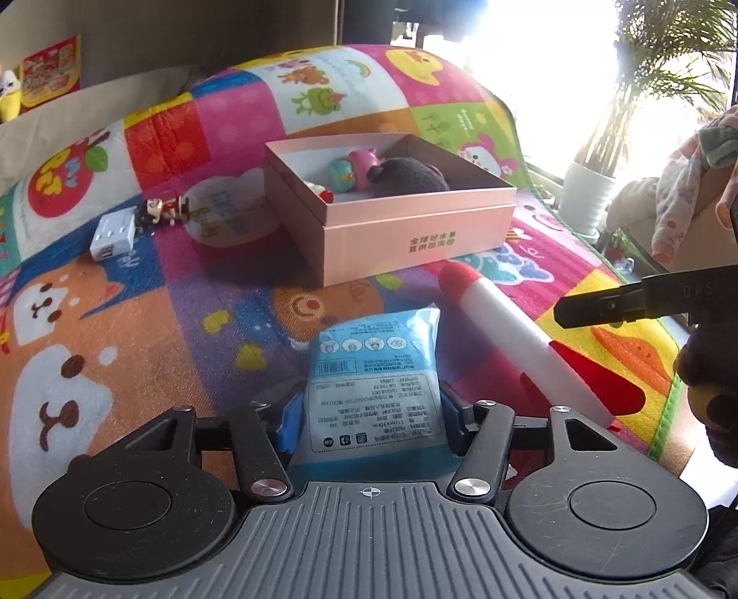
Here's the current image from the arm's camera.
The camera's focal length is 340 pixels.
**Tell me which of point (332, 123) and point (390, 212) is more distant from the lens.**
Point (332, 123)

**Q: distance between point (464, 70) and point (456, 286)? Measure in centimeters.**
About 55.6 cm

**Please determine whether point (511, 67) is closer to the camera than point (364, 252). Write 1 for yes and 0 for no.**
0

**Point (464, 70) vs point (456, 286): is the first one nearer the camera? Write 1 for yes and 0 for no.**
0

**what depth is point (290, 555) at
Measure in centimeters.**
About 4.4 cm

